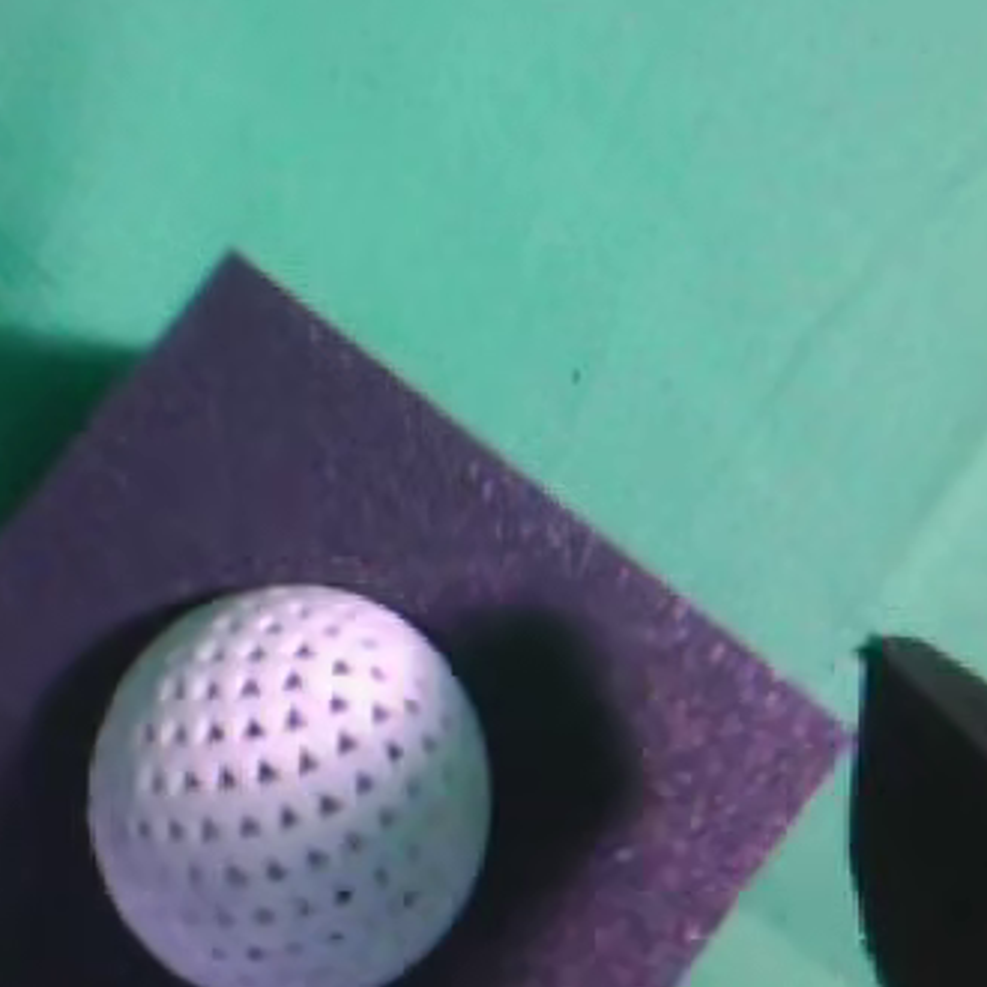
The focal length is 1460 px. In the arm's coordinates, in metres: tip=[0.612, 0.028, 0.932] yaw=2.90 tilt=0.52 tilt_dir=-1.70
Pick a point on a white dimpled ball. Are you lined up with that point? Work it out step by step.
White dimpled ball: pixel (285, 797)
Where the gripper would land: (312, 587)
Gap right in the picture: about -0.003 m
Gap up in the picture: about -0.018 m
Picture right, in the arm's axes = (cos(yaw), sin(yaw)) = (cos(2.90), sin(2.90)) = (-0.971, 0.239)
Picture up, in the arm's axes = (-sin(yaw), cos(yaw)) = (-0.239, -0.971)
Move = gap right * picture right + gap up * picture up = -0.003 * (-0.971, 0.239) + (-0.018) * (-0.239, -0.971) = (0.007, 0.017) m
Target = tip + move = (0.612, 0.028) + (0.007, 0.017) = (0.619, 0.045) m
Distance to move = sqrt(0.007^2 + 0.017^2) = 0.018 m
Lined up (within 0.02 m)? 0.018 < 0.02, so yes
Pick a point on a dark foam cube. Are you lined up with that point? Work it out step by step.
Dark foam cube: pixel (608, 605)
Where the gripper would land: (312, 587)
Gap right in the picture: about 0.031 m
Gap up in the picture: about -0.003 m
Picture right, in the arm's axes = (cos(yaw), sin(yaw)) = (cos(2.90), sin(2.90)) = (-0.971, 0.239)
Picture up, in the arm's axes = (-sin(yaw), cos(yaw)) = (-0.239, -0.971)
Move = gap right * picture right + gap up * picture up = 0.031 * (-0.971, 0.239) + (-0.003) * (-0.239, -0.971) = (-0.029, 0.010) m
Target = tip + move = (0.612, 0.028) + (-0.029, 0.010) = (0.583, 0.038) m
Distance to move = sqrt((-0.029)^2 + 0.010^2) = 0.031 m
Lined up (within 0.02 m)? 0.031 >= 0.02, so no
